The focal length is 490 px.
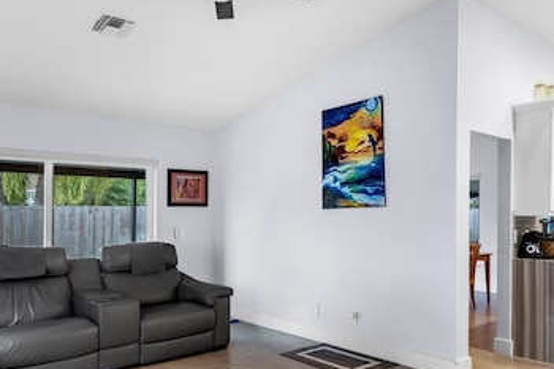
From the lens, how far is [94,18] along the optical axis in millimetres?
3856

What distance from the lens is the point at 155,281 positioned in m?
5.10

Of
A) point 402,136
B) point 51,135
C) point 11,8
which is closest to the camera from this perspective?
point 11,8

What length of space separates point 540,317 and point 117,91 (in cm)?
462

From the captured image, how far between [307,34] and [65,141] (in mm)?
2893

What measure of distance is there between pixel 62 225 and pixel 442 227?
160 inches

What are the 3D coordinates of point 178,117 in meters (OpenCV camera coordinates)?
(-1.22, -0.80, 6.07)

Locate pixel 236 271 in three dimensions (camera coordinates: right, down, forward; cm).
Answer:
(-52, 113, 623)

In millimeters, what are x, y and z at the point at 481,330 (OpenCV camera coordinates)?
(2312, 1651, 5413)

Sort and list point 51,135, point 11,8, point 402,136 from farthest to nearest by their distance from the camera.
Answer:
point 51,135 → point 402,136 → point 11,8

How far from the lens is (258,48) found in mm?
4644

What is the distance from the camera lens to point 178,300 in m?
5.11

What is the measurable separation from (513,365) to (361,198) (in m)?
1.98

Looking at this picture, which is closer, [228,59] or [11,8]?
[11,8]

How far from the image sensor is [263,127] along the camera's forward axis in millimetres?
5867

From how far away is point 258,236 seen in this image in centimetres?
589

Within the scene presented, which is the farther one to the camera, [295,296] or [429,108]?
[295,296]

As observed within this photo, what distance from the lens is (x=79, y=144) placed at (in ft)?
18.1

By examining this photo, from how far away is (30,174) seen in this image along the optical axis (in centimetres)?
527

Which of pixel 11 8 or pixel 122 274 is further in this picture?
pixel 122 274

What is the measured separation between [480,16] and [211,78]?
102 inches

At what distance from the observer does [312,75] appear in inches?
205

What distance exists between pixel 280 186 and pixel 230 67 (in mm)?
1433
